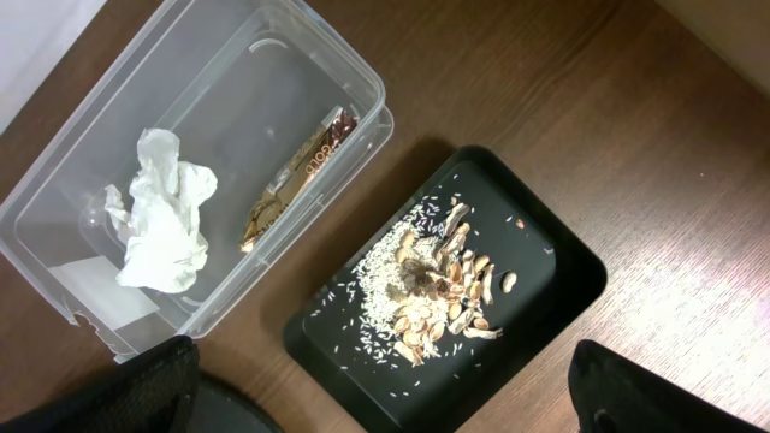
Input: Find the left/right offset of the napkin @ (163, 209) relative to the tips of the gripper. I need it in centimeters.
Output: 19.6 cm left.
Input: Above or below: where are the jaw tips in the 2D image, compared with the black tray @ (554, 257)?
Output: Below.
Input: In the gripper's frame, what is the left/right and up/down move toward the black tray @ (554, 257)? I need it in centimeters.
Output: 17.2 cm right and 13.1 cm down.
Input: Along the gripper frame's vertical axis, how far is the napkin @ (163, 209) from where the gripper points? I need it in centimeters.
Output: 6.8 cm down.
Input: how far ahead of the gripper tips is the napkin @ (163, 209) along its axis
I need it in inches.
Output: Approx. 9.6 in.
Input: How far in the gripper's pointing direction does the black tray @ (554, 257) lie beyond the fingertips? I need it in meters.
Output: Approx. 0.269 m.
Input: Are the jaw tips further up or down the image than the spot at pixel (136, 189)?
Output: Down.
